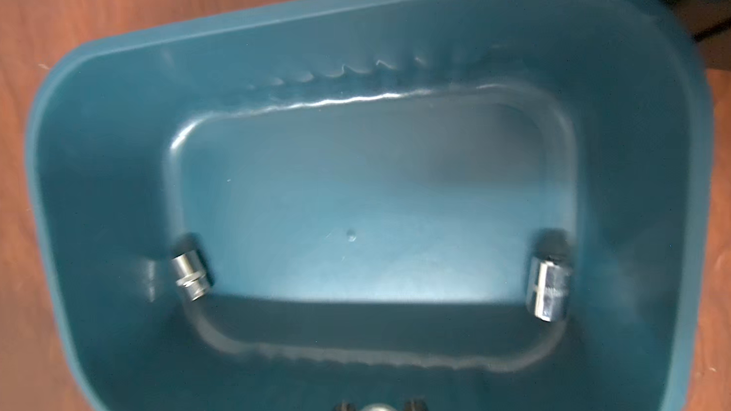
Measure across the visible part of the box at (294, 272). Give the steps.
Real size ≈ 25.0 cm
Edge pixels: (54, 310), (708, 207)
Apparent size = √((708 − 54)² + (310 − 207)²) = 662 px
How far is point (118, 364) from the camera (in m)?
0.166
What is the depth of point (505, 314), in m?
0.171
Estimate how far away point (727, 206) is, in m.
0.147
